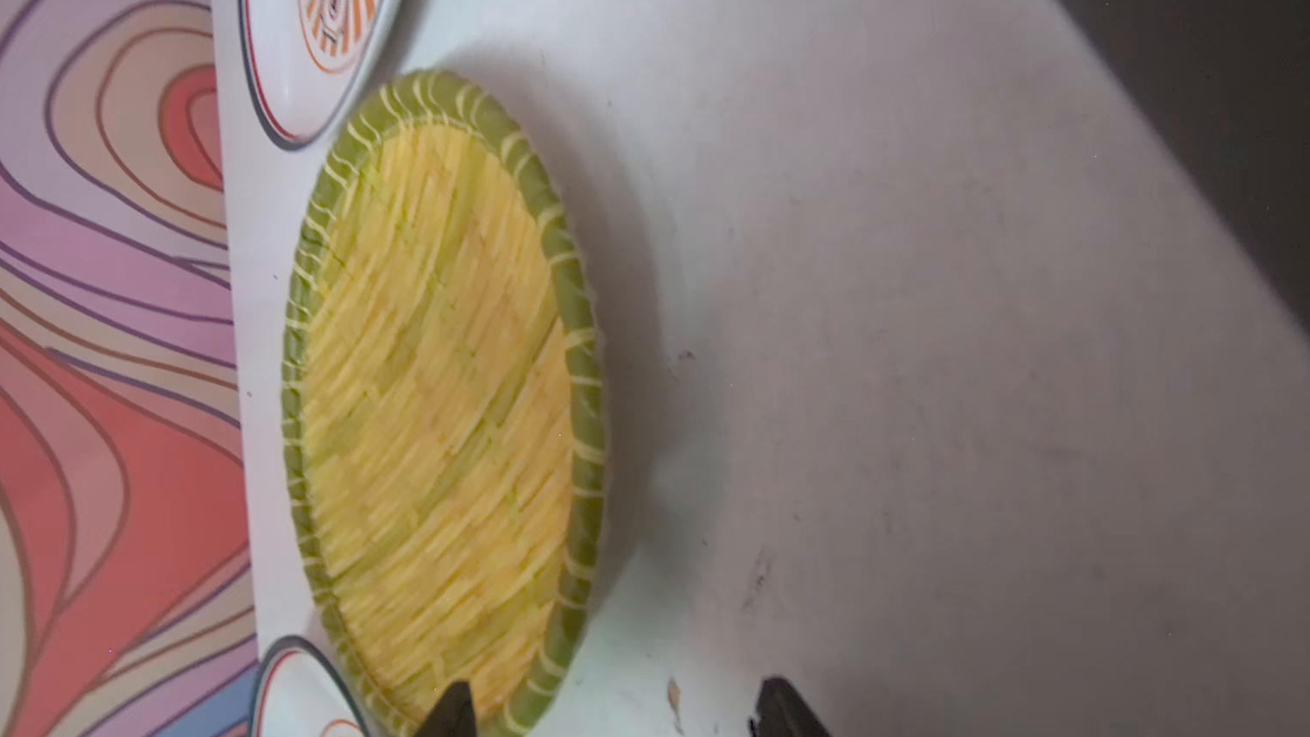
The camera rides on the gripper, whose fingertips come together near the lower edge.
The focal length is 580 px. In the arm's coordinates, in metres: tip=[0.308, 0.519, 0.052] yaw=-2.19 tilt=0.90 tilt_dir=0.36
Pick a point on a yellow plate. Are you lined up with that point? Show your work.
Yellow plate: at (440, 403)
Spot straight below the gripper: (724, 642)
Gap right in the image ≈ -0.096 m
Gap up in the image ≈ 0.043 m
Image right, in the arm's axes = (cos(yaw), sin(yaw)) = (cos(-2.19), sin(-2.19)) = (-0.580, -0.814)
Image up, in the arm's axes = (-sin(yaw), cos(yaw)) = (0.814, -0.580)
Move = gap right · image right + gap up · image up = -0.096 · (-0.580, -0.814) + 0.043 · (0.814, -0.580) = (0.091, 0.053) m
New position = tip + move = (0.308, 0.519) + (0.091, 0.053) = (0.399, 0.572) m
Distance to move = √(0.091² + 0.053²) = 0.105 m
Lined up (within 0.02 m)? 0.105 ≥ 0.02, so no
